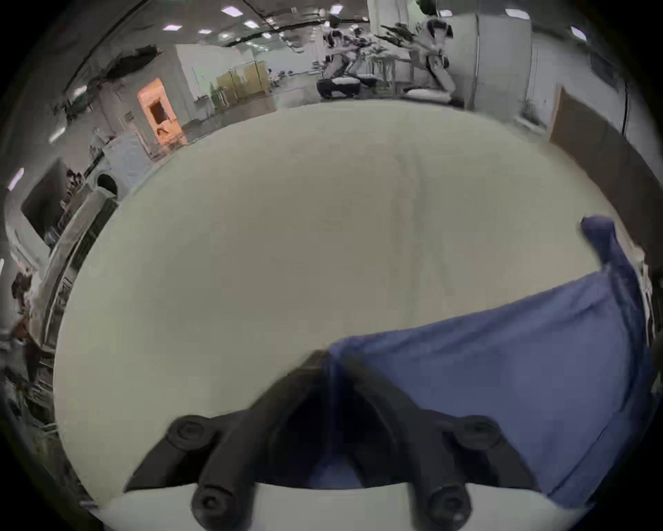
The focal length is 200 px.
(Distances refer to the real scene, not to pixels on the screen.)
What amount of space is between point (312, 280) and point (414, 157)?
0.240m

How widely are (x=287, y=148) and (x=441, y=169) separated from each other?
0.843 feet

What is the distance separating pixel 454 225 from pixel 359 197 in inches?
4.09

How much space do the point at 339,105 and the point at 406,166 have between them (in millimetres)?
450

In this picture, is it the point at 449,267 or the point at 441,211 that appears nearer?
the point at 449,267

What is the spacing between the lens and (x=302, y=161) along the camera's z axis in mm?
265

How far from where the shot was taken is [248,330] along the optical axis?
13.6cm

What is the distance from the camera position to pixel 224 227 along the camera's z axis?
20.5 centimetres

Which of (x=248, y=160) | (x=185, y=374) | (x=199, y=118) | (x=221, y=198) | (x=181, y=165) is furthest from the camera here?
(x=199, y=118)

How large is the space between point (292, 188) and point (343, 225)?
0.094m

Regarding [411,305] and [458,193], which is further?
[458,193]

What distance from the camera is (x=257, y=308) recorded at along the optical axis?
5.72 inches

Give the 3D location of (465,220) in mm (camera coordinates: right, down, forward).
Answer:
(140, -48, 172)

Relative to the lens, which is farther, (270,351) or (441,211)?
(441,211)

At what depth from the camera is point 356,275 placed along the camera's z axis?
15.2 centimetres

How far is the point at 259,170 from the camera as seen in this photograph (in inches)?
10.66

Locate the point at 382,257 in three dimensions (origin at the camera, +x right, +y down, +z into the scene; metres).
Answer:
(0.042, -0.008, 0.159)

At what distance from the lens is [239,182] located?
0.260 metres

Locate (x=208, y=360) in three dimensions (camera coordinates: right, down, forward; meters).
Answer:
(-0.098, 0.075, 0.124)

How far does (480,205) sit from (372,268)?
0.547 feet

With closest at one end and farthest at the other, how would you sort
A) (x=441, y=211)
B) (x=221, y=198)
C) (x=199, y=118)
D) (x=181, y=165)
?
(x=441, y=211) < (x=221, y=198) < (x=181, y=165) < (x=199, y=118)

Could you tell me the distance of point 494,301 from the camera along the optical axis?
0.352ft

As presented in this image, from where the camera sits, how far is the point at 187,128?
393.9cm
